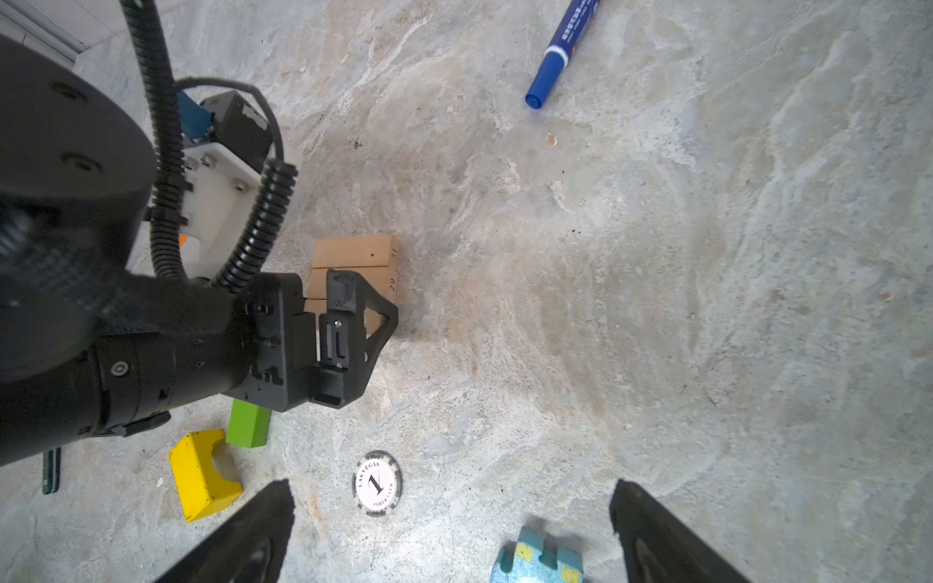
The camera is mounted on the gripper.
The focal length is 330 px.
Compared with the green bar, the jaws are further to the right in the image.
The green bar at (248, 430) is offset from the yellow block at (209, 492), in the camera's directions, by 2.2 cm to the right, 4.1 cm up and 1.3 cm forward.
